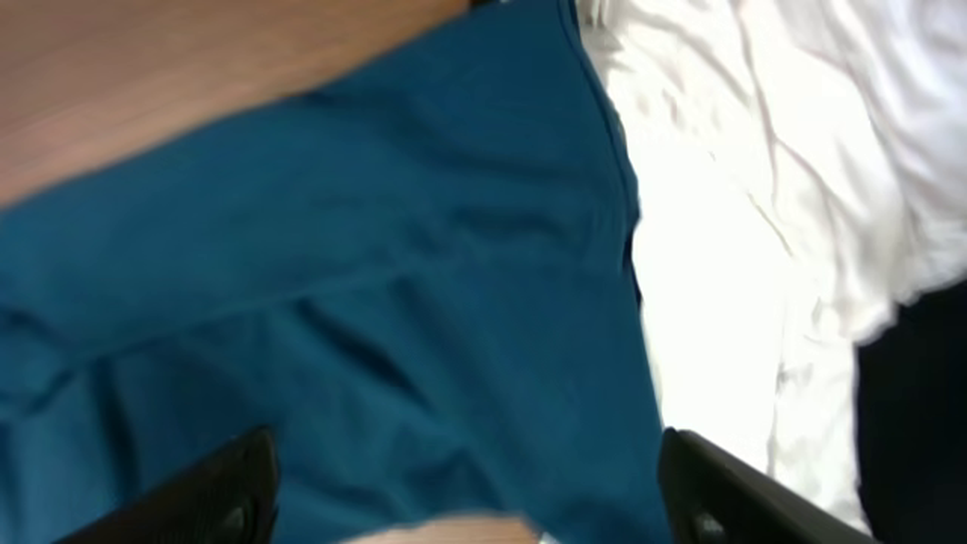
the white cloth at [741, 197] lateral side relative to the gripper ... right
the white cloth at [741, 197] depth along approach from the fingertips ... 182 millimetres
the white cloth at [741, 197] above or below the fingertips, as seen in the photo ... above
